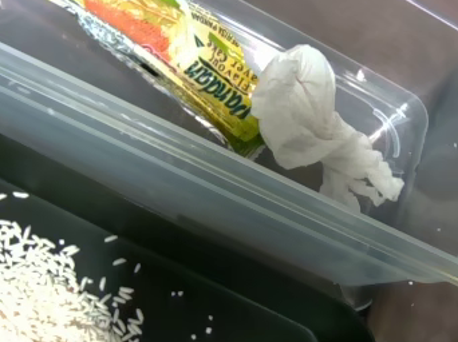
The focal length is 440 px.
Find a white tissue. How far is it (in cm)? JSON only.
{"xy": [307, 135], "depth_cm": 19.3}
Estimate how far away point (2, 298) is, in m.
0.192
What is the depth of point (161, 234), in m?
0.203
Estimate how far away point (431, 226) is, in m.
0.204
